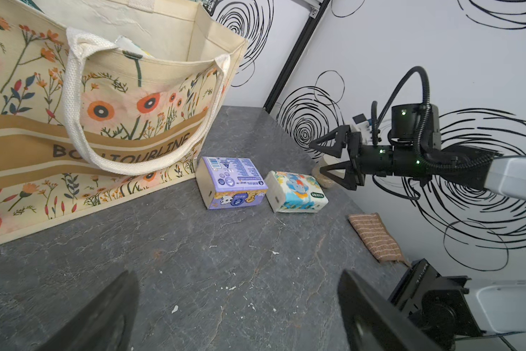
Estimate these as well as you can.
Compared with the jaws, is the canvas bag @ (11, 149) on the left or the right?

Left

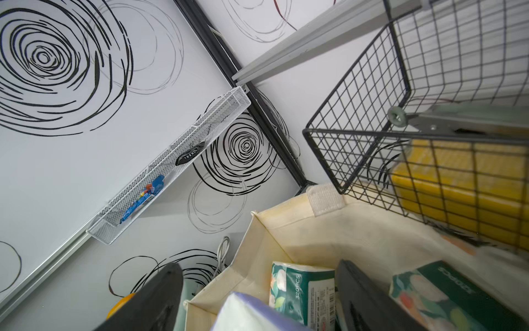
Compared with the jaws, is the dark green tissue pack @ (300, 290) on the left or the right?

Right

